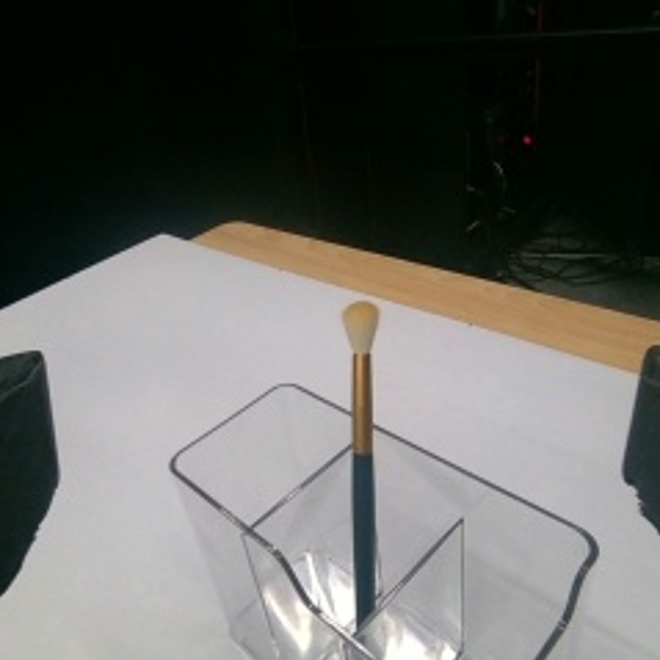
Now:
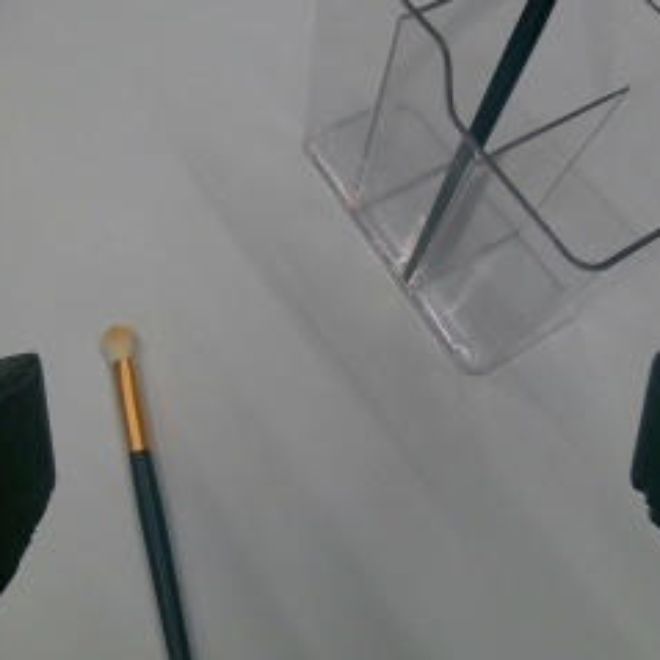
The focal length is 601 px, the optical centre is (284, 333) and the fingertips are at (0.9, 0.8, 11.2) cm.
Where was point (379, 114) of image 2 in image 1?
[266, 606]
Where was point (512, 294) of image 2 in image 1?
out of view
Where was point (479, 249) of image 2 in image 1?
out of view
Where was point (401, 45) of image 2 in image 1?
[254, 557]
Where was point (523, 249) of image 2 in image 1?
out of view
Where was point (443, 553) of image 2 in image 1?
out of view
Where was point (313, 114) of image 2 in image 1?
[226, 607]
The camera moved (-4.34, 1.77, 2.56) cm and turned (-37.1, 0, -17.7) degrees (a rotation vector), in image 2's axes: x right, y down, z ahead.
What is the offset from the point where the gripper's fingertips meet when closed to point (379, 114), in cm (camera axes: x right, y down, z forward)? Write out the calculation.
Match in image 1: (266, 606)
Lens distortion: small
Corrected for the turn = (266, 606) rotated by (37.1, 0, 17.7) degrees = (249, 187)
Shift in x = 249 − 379 = -130 px
Pixels from centre = 249 − 284 = -35 px
Depth = (focal length × move right − pixels from centre × move ahead) ÷ shift = (601 × (-4.34) − (-35) × 2.56) ÷ (-130) = (-2608.34 − (-89.6)) ÷ (-130) = -2518.74 ÷ (-130) = 19.4 cm
Right of the camera = (x − centre x) × depth ÷ focal length = (379 − 284) × 19.4 ÷ 601 = 3.1 cm
Down from the camera = (y − centre y) × depth ÷ focal length = (114 − 333) × 19.4 ÷ 601 = -7.1 cm
Offset = (right, down, depth) − fingertips = (3.1, -7.1, 19.4) − (0.9, 0.8, 11.2) = (2.2, -7.9, 8.2) cm
If I closed now, would that point be between the fingertips? no
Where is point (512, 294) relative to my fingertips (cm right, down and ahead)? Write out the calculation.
Match in image 1: out of view, so can't triangulate
Estimated depth ≈ 17.5 cm
Right of the camera = (x − centre x) × depth ÷ focal length = (512 − 284) × 17.5 ÷ 601 = 6.6 cm
Down from the camera = (y − centre y) × depth ÷ focal length = (294 − 333) × 17.5 ÷ 601 = -1.1 cm
Offset = (right, down, depth) − fingertips = (6.6, -1.1, 17.5) − (0.9, 0.8, 11.2) = (5.7, -1.9, 6.3) cm
If I closed now, would that point be between the fingertips? no
